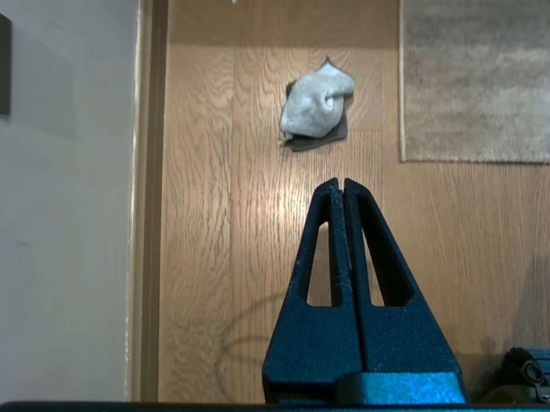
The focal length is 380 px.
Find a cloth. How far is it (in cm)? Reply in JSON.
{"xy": [315, 105], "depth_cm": 52.9}
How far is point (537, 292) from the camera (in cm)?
61.7
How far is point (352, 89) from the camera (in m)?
0.590
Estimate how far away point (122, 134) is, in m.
0.521
